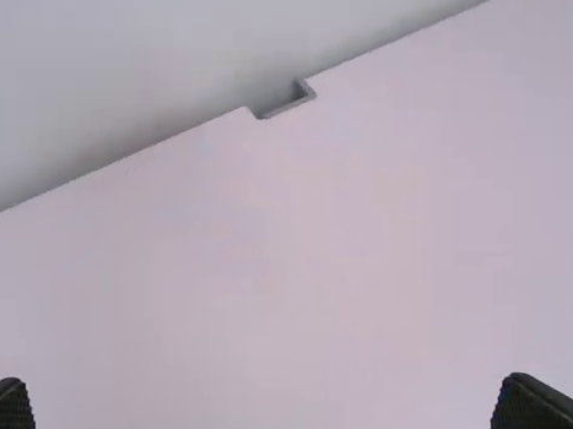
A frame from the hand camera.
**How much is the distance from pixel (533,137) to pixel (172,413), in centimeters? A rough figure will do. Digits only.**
37

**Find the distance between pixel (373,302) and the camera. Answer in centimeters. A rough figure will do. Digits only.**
35

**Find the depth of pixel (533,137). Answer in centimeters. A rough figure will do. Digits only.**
43

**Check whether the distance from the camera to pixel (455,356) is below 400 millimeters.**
Yep.

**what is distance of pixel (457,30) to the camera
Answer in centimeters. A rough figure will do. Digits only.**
53

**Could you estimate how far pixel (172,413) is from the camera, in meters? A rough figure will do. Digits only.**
0.31

